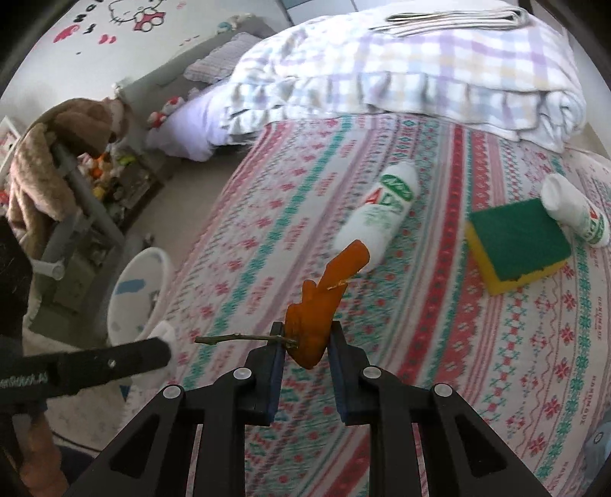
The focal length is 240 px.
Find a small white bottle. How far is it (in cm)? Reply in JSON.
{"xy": [374, 223], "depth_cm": 16.1}
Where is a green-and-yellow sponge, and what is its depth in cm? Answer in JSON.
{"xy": [510, 261], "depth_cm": 11.3}
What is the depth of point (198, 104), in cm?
66.0
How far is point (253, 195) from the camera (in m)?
0.289
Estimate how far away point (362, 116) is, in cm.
27.8
